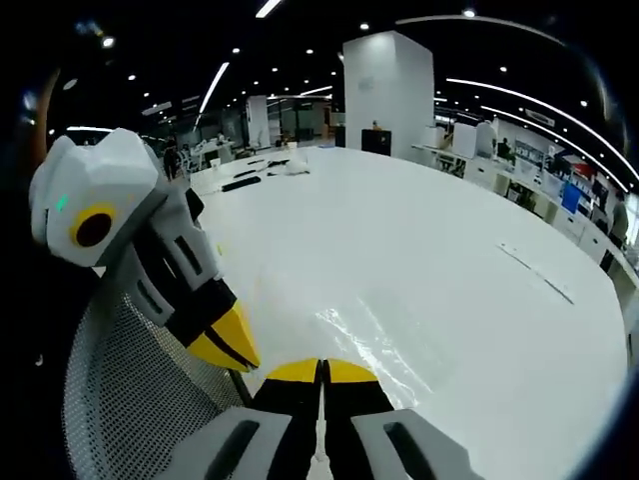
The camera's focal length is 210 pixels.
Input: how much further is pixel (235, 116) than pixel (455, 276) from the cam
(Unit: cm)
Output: 401.2 cm
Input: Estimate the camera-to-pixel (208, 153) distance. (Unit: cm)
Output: 363.8 cm
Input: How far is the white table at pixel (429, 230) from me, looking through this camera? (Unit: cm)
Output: 44.8 cm
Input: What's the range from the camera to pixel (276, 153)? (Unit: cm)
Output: 140.6 cm
